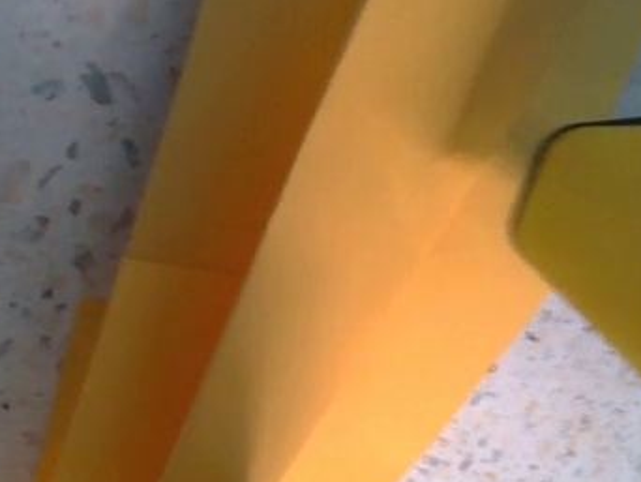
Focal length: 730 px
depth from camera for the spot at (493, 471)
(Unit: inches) 6.6 inches
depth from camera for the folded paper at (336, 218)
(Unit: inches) 3.3 inches
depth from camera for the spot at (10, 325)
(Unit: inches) 3.4 inches
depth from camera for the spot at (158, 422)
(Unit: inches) 3.9 inches
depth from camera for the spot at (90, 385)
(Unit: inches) 3.6 inches
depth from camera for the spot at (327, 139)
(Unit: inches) 3.0 inches
